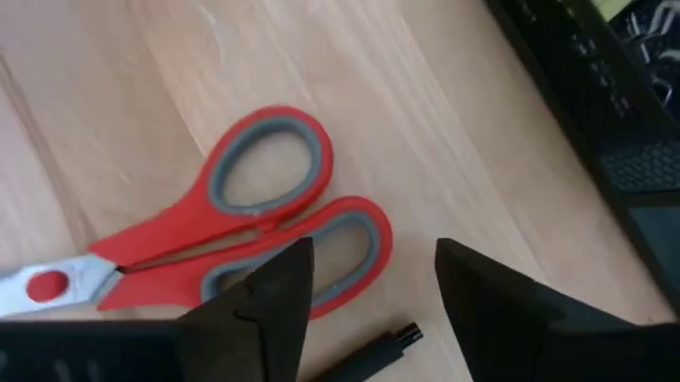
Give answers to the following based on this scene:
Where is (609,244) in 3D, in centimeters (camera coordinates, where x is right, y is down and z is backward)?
(10.5, 2.0, -13.3)

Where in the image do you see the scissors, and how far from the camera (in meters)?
(189, 225), 0.118 meters

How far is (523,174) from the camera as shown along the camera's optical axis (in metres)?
0.13

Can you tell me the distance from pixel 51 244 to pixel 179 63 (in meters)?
0.08

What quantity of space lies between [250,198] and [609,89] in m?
0.12

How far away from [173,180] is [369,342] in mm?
93

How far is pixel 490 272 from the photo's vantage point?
78 millimetres

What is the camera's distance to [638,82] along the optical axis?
0.09 meters

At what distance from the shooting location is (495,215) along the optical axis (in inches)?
5.18

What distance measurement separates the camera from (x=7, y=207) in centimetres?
12.2

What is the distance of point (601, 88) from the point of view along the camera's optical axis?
105 mm

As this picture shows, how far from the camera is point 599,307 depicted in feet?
0.43

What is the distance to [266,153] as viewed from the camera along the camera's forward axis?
5.06 inches

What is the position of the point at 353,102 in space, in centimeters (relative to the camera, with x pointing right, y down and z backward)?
(0.4, -3.5, -13.1)

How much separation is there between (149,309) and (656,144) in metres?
0.17
